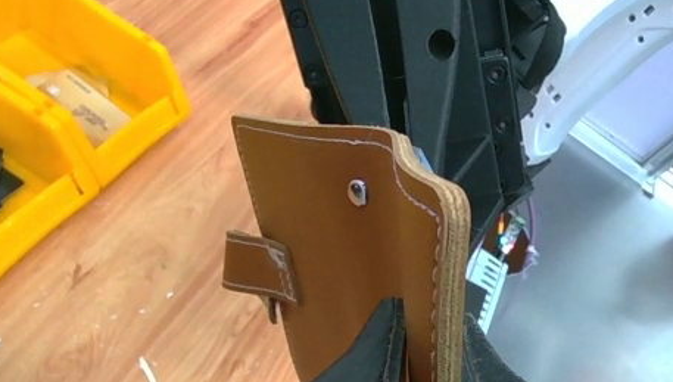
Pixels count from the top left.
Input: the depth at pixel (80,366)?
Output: Approximately 50.4 centimeters.
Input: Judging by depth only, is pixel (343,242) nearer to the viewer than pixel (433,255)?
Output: No.
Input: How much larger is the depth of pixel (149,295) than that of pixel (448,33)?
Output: Approximately 36.8 centimeters.
